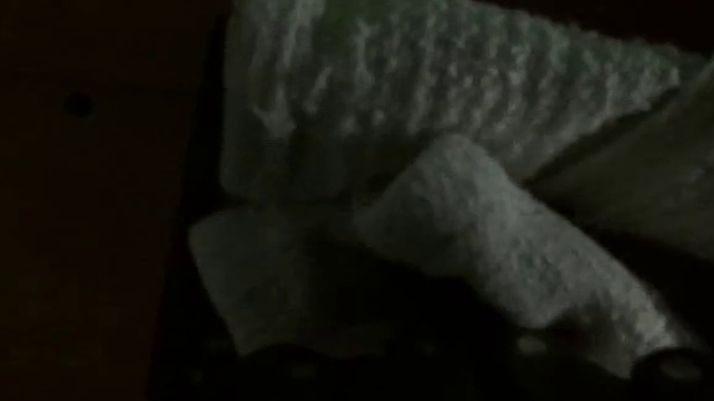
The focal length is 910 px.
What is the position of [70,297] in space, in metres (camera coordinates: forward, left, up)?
(0.327, 0.106, -0.036)

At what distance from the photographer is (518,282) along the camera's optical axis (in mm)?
146

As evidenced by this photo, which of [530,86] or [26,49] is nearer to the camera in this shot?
[530,86]

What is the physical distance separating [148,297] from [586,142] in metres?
0.204

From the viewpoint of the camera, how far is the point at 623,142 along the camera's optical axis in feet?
0.521

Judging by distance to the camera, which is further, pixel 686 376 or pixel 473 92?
pixel 473 92

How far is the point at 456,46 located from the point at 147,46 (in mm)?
173

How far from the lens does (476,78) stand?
6.04 inches

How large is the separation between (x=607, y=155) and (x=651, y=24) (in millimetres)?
140

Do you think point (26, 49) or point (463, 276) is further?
point (26, 49)

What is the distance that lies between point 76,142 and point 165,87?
0.039 meters

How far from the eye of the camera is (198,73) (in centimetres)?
30.1

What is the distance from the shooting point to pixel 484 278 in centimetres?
14.6

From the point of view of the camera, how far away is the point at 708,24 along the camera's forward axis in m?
0.283

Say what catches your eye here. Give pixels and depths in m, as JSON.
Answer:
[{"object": "white towel", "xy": [494, 71], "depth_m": 0.153}]

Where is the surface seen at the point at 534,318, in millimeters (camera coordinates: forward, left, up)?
(147, -27, -18)

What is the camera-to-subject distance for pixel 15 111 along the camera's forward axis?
1.016 ft

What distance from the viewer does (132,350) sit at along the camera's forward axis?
330 mm
